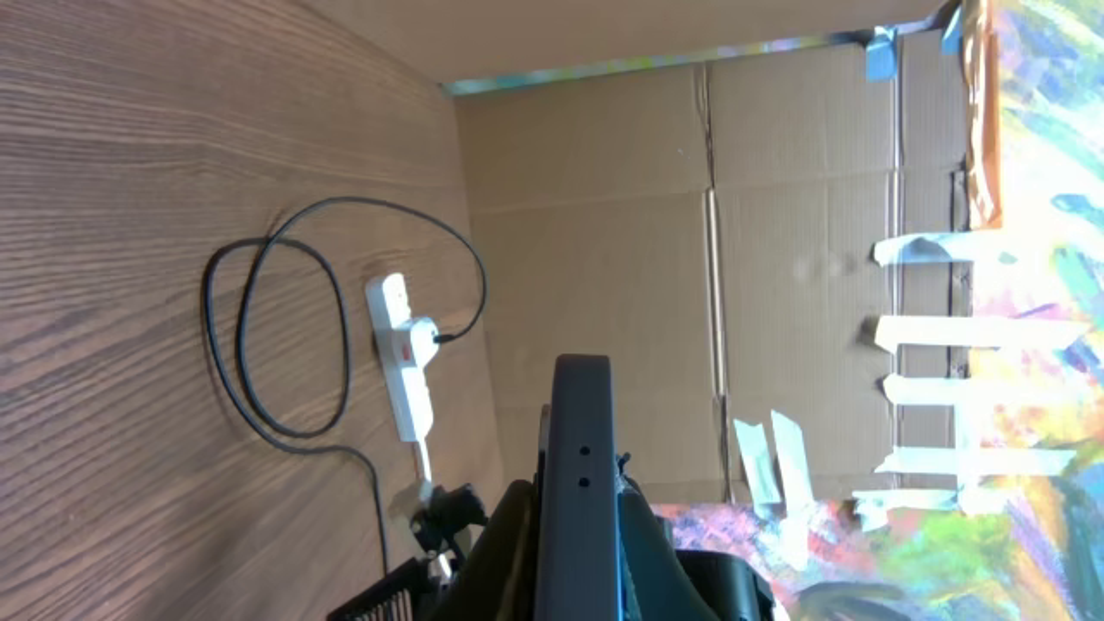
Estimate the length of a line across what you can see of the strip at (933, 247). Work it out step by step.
Physical span ≈ 21.1 cm
Endpoints: (873, 248), (1006, 246)
Apparent span = √((1006 - 873)² + (248 - 246)²) = 133 px
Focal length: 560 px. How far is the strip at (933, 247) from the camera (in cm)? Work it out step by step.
Distance = focal length · physical span / apparent span = 560 · 21.1 / 133 = 88.8 cm
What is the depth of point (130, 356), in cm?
33.4
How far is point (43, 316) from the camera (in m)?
0.287
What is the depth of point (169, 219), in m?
0.370
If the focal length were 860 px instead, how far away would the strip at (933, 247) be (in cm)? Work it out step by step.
Distance = focal length · physical span / apparent span = 860 · 21.1 / 133 = 136.4 cm
